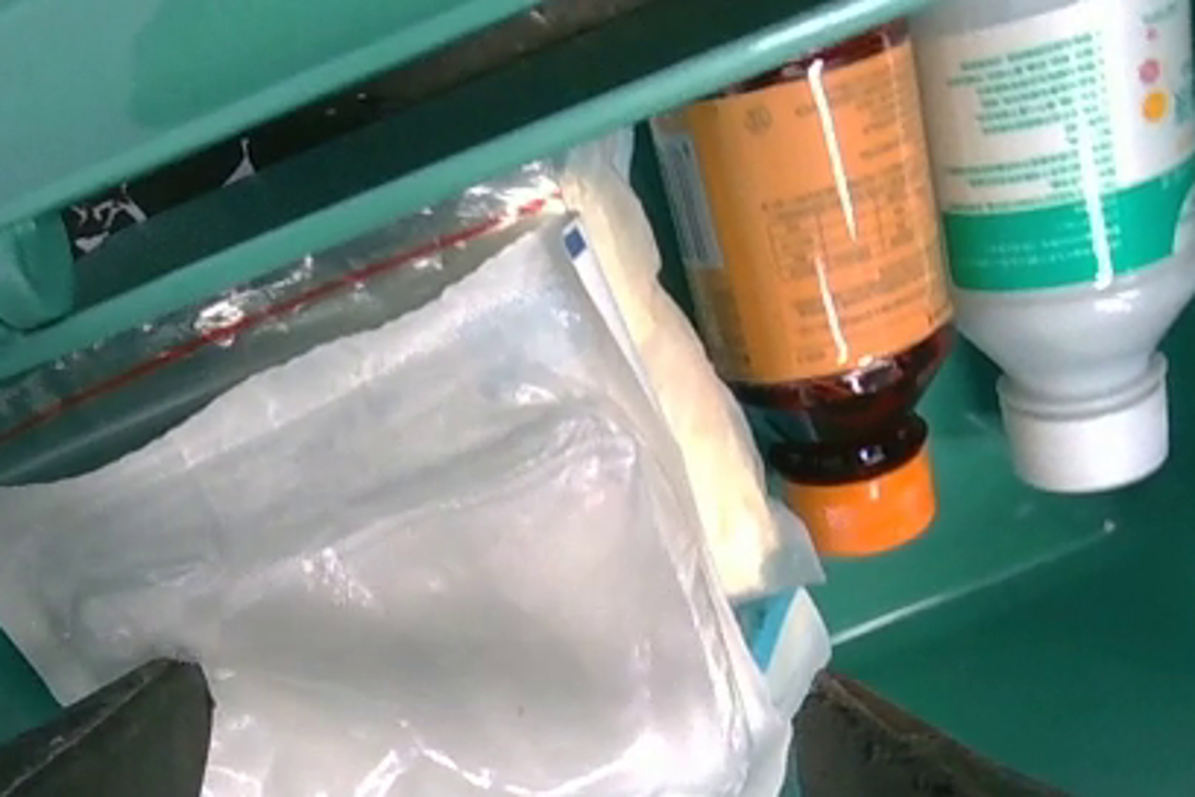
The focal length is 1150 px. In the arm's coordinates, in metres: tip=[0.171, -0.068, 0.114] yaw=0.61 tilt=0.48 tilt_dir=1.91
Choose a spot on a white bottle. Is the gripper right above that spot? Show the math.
White bottle: pixel (1061, 62)
Where the gripper would land: (487, 659)
Gap right in the picture ≈ 0.095 m
Gap up in the picture ≈ 0.076 m
Picture right, in the arm's axes = (cos(yaw), sin(yaw)) = (cos(0.61), sin(0.61)) = (0.820, 0.573)
Picture up, in the arm's axes = (-sin(yaw), cos(yaw)) = (-0.573, 0.820)
Move = gap right * picture right + gap up * picture up = 0.095 * (0.820, 0.573) + 0.076 * (-0.573, 0.820) = (0.034, 0.117) m
Goal = tip + move = (0.171, -0.068) + (0.034, 0.117) = (0.205, 0.049) m
Length of the move = sqrt(0.034^2 + 0.117^2) = 0.122 m
Lined up (within 0.02 m)? 0.122 >= 0.02, so no
